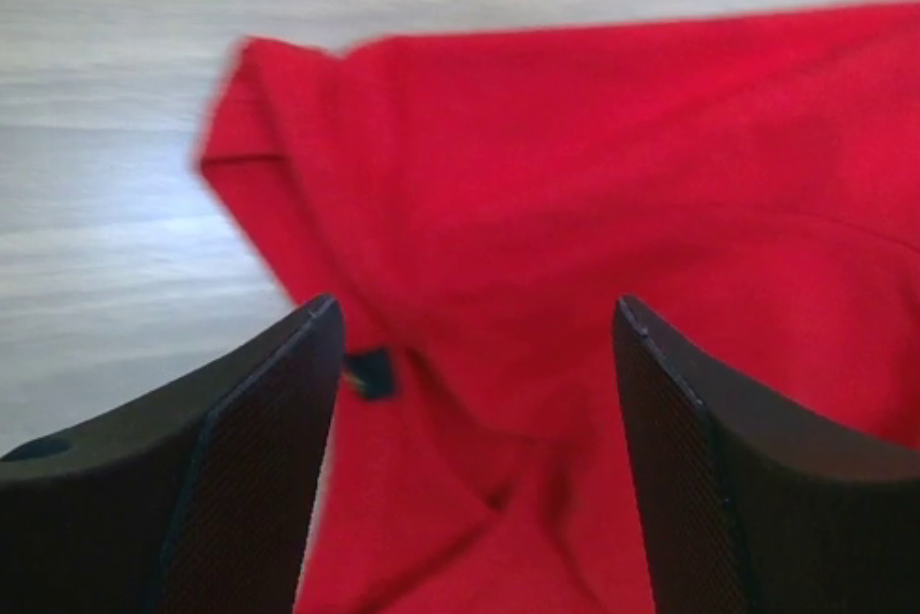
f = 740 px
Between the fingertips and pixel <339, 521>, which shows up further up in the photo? The fingertips.
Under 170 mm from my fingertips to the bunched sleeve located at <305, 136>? Yes.
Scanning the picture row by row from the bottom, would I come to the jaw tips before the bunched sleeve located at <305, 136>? Yes.
